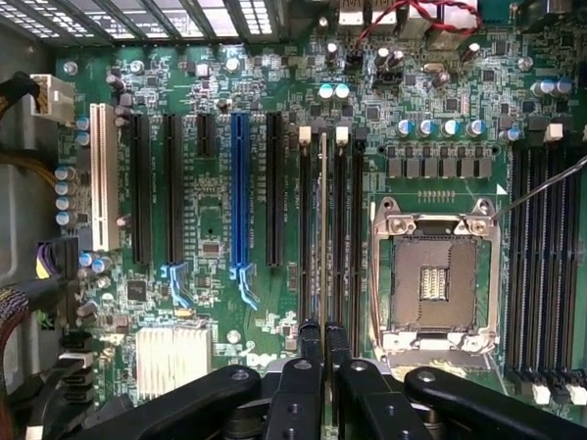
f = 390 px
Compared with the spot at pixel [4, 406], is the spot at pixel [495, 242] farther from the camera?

Yes.

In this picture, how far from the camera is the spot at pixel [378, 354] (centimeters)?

23.3

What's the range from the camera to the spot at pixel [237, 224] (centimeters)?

22.7

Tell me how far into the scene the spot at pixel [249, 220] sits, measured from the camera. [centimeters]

23.3

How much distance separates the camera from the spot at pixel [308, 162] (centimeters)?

22.6

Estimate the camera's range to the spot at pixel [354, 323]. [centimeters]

23.2

